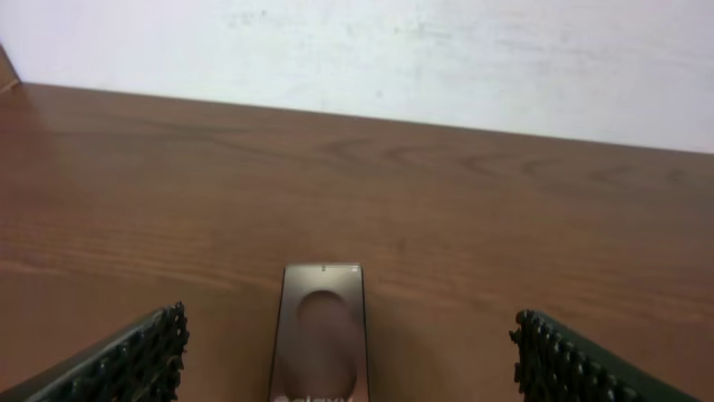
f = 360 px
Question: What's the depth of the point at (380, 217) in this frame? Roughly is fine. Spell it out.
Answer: Forty-three centimetres

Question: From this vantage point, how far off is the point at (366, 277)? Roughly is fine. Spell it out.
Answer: Thirty-six centimetres

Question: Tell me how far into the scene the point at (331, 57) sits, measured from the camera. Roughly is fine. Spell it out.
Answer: Fifty-three centimetres

